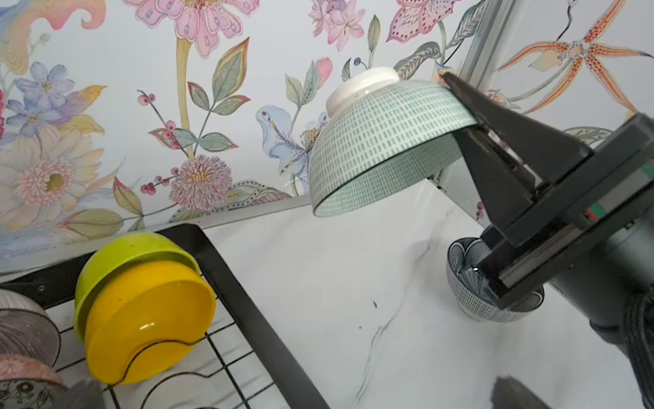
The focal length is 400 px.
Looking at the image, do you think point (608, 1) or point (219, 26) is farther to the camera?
point (608, 1)

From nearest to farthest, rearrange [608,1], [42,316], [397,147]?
[397,147] → [42,316] → [608,1]

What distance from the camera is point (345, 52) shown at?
0.572m

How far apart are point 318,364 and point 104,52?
381mm

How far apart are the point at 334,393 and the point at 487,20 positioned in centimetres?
58.3

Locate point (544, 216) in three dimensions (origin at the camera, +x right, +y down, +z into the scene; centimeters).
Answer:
(9.5, 0.4, 18.6)

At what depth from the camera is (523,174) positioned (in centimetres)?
20.2

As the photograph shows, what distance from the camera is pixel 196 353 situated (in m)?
0.382

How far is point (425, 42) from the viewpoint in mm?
638

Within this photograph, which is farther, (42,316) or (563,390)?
(563,390)

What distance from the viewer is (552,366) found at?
50.6cm

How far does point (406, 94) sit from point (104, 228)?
458mm

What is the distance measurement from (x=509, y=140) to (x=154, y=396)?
33.3 centimetres

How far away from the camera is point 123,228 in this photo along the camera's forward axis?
526 millimetres

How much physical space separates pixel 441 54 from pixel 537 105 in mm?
166

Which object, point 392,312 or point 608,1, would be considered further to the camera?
point 608,1

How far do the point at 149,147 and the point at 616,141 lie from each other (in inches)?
18.53

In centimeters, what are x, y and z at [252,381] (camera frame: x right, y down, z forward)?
(-7.0, 15.1, 37.6)

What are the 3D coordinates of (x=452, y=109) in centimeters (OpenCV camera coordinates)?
(6.3, -4.6, 20.7)

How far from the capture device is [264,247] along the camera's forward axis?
539 millimetres

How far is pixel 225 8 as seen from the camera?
444mm

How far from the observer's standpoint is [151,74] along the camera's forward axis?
0.441m

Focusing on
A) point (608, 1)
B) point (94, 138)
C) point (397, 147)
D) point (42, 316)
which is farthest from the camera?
point (608, 1)
